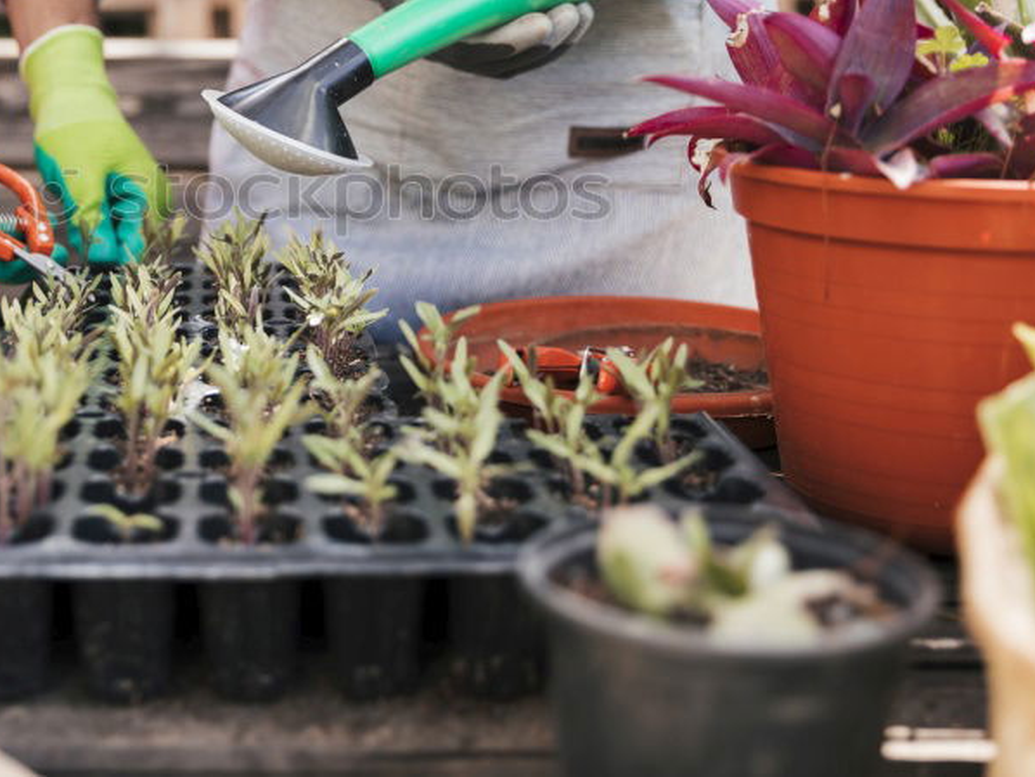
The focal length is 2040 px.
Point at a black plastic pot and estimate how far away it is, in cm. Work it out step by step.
Pixel: (724, 684)
Endpoints: (554, 677), (900, 656)
Apparent span = sqrt((900 - 554)^2 + (677 - 656)^2) = 347 px
Actual span: about 11.3 cm
Distance = focal length * actual span / apparent span = 2040 * 11.3 / 347 = 66.4 cm
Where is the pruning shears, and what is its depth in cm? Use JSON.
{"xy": [0, 227], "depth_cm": 117.3}
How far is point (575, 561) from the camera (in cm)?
70.9
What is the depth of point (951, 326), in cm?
85.8
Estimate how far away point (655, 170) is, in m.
1.417
